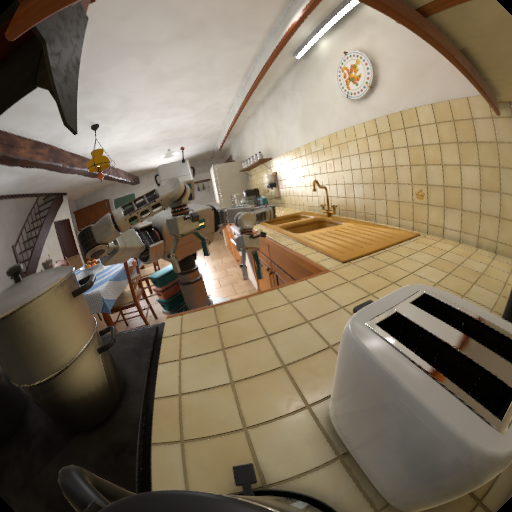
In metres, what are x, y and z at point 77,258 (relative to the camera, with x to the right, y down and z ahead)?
(-4.044, 0.057, 3.600)

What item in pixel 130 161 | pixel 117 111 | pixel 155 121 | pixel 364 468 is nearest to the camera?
pixel 364 468

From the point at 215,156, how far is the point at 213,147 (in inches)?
47.74

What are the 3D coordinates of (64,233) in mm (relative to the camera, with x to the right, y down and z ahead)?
(-4856, -571, 3793)

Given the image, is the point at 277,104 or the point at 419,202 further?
the point at 277,104

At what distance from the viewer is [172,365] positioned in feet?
1.327

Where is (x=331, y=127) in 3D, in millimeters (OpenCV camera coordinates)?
(595, -1013, 1383)

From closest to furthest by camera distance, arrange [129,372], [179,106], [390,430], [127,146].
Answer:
[390,430]
[129,372]
[179,106]
[127,146]

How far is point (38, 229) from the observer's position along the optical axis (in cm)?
276.6

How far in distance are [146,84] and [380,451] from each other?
2.456 m

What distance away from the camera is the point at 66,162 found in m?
1.888

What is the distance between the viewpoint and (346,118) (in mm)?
1193

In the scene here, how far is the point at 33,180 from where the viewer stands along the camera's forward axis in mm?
2043

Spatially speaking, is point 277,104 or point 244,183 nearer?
point 277,104

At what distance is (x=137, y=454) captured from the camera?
0.192m

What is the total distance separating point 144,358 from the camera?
0.429 m

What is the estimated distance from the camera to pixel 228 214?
4.280 ft

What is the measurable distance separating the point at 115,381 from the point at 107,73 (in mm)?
2018

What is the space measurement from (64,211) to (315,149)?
19.687ft

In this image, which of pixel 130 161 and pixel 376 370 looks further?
pixel 130 161

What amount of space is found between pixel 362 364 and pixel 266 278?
158.6 cm

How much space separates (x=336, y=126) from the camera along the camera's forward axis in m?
1.326

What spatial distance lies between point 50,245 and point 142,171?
3.381 m
